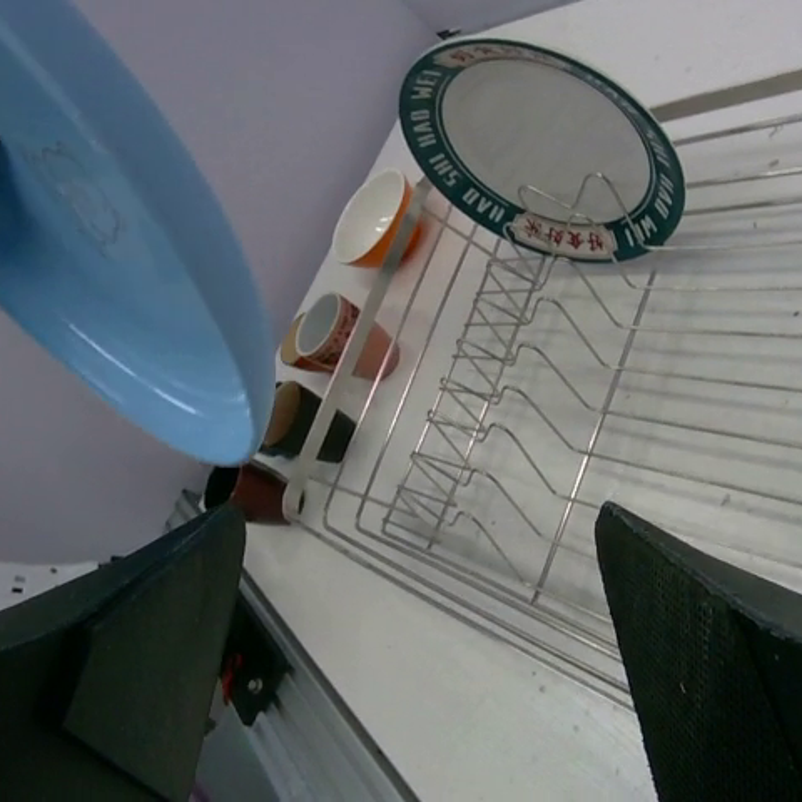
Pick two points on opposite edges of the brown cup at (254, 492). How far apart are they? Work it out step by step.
True size ~ 8.3 cm
Endpoints: (204, 492), (283, 492)
Apparent size = 283 - 204 = 79 px
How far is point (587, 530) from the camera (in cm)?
42.4
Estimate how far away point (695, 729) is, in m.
0.09
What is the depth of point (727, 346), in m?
0.40
